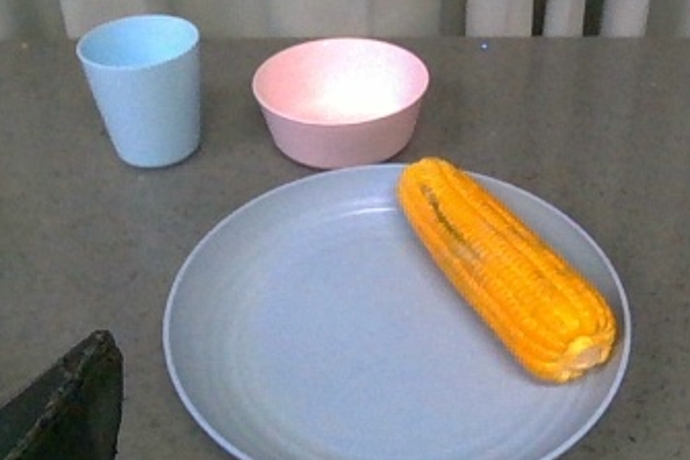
The physical width of the corn comes out to forty-seven millimetres.
